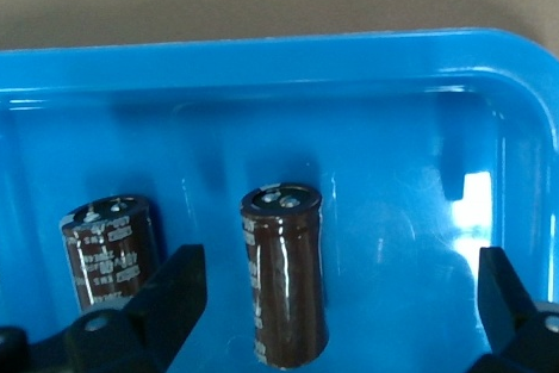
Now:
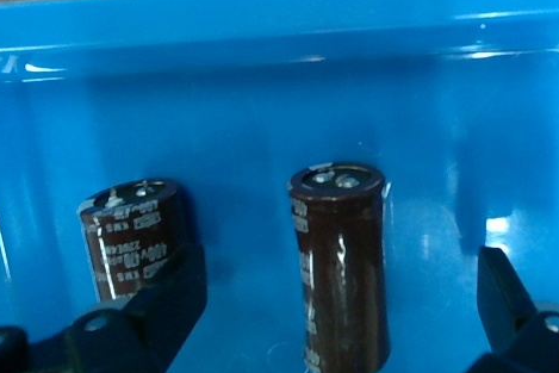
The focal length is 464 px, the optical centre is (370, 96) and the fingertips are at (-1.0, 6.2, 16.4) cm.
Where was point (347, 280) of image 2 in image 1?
[288, 284]
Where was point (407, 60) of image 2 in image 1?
[345, 98]
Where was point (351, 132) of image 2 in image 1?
[297, 157]
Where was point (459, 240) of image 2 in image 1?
[389, 246]
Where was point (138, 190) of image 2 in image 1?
[113, 205]
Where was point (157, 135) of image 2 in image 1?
[129, 157]
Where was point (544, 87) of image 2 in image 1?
[460, 123]
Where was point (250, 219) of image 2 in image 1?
[210, 230]
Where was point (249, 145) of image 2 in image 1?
[209, 167]
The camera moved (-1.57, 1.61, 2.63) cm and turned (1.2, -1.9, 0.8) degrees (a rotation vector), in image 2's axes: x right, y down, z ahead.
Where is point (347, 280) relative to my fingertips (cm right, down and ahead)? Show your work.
Same point in image 1: (288, 284)
Lens distortion: small
Without the rotation = (288, 284) rotated by (-1.2, 1.9, -0.8) degrees = (306, 295)
Disparity in x = 306 - 347 = -41 px
Pixels from centre = 306 - 370 = -64 px
Depth = (focal length * move right - pixels from centre * move ahead) / disparity = (464 * (-1.57) - (-64) * 2.63) / (-41) = (-728.48 - (-168.32)) / (-41) = -560.16 / (-41) = 13.7 cm
Right of the camera = (x - centre x) * depth / focal length = (347 - 370) * 13.7 / 464 = -0.7 cm
Down from the camera = (y - centre y) * depth / focal length = (280 - 96) * 13.7 / 464 = 5.4 cm
Offset = (right, down, depth) - fingertips = (-0.7, 5.4, 13.7) - (-1.0, 6.2, 16.4) = (0.3, -0.8, -2.7) cm
Between the fingers? maybe
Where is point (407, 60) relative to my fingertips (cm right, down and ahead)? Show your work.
Same point in image 1: (345, 98)
Lens distortion: small
Without the rotation = (345, 98) rotated by (-1.2, 1.9, -0.8) degrees = (361, 108)
Disparity in y = 108 - 60 = 48 px
Pixels from centre = 108 - 96 = 12 px
Depth = (focal length * move down - pixels from centre * move ahead) / disparity = (464 * 1.61 - 12 * 2.63) / 48 = (747.04 - 31.56) / 48 = 715.48 / 48 = 14.9 cm
Right of the camera = (x - centre x) * depth / focal length = (407 - 370) * 14.9 / 464 = 1.2 cm
Down from the camera = (y - centre y) * depth / focal length = (60 - 96) * 14.9 / 464 = -1.2 cm
Offset = (right, down, depth) - fingertips = (1.2, -1.2, 14.9) - (-1.0, 6.2, 16.4) = (2.2, -7.4, -1.5) cm
Between the fingers? no
